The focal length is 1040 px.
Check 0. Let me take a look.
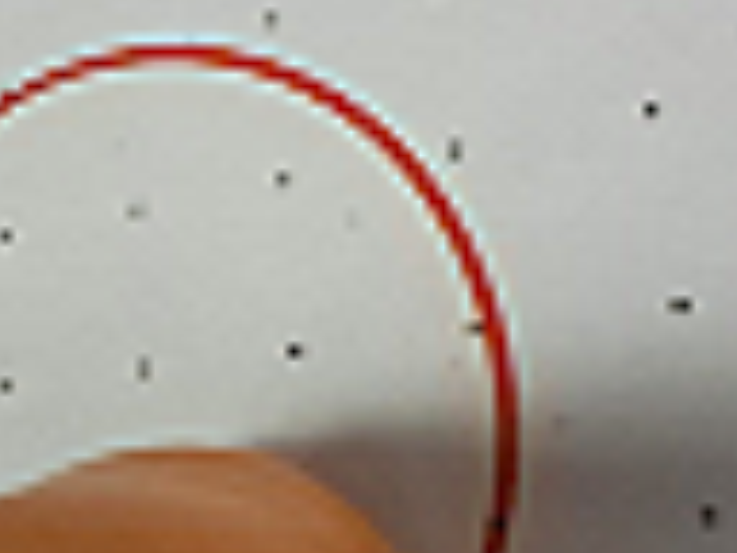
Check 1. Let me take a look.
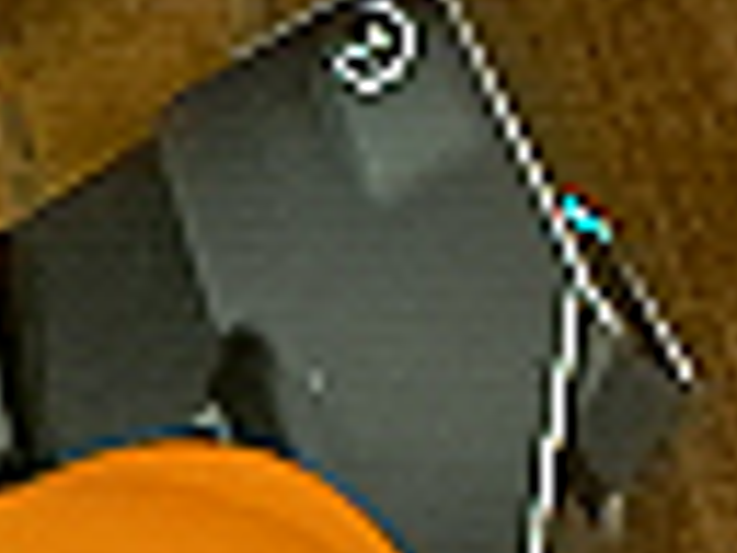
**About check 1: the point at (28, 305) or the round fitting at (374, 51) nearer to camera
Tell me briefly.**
It looks like the round fitting at (374, 51) is nearer.

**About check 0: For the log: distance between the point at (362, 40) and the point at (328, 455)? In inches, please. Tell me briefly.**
~2.4 inches

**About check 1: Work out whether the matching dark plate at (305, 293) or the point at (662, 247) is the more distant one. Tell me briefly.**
It's the point at (662, 247).

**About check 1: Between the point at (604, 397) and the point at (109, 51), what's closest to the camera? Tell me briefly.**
The point at (604, 397) sits closer.

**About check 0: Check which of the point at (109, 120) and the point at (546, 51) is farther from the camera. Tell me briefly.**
Farther: the point at (109, 120)

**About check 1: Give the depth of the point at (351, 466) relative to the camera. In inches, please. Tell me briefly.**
It's 24.1 inches away.

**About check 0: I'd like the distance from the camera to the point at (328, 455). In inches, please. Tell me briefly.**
Roughly 5.8 inches from the viewpoint.

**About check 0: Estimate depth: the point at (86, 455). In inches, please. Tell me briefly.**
It's roughly 6.3 inches from the lens.

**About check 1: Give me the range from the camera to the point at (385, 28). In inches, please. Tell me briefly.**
Its depth is about 25.6 inches.

